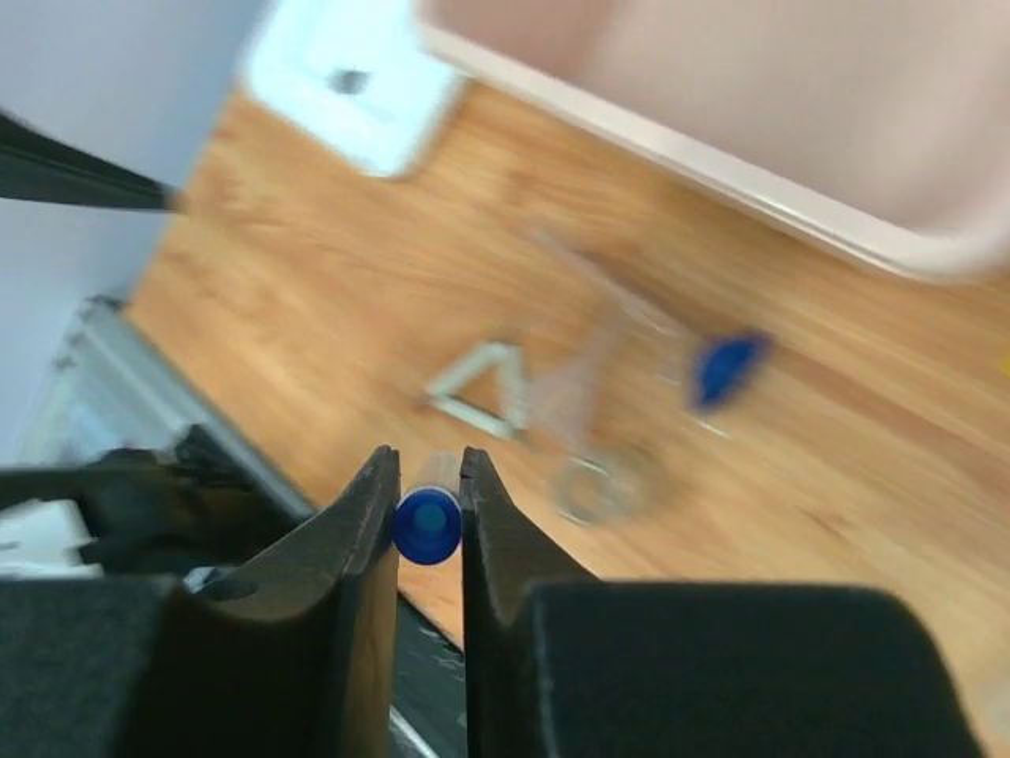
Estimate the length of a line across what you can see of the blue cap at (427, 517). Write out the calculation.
Real size ≈ 1.4 cm
Endpoints: (427, 485), (427, 564)
Size in the image = 564 − 485 = 79 px
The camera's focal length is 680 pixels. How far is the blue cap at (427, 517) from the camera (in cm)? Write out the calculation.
Depth = focal length × real size / size in the image = 680 × 1.4 / 79 = 12.1 cm
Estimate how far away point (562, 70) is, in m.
0.443
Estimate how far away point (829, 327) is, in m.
0.369
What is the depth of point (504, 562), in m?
0.083
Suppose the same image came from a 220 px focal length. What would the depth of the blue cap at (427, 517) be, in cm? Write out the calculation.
Depth = focal length × real size / size in the image = 220 × 1.4 / 79 = 3.9 cm
